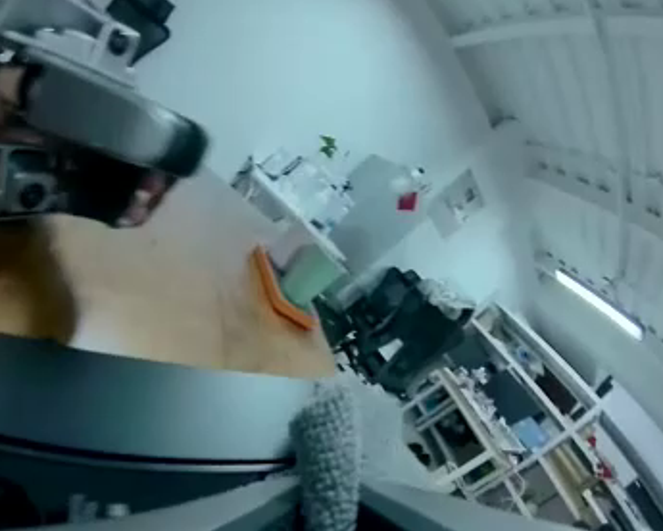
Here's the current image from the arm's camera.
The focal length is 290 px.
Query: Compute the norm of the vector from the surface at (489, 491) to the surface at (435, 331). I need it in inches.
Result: 93.2 in.
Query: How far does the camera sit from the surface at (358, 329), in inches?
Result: 91.2 in.
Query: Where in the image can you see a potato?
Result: No potato in view, so I can't say.
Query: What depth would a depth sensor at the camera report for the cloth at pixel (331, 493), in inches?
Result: 2.7 in.
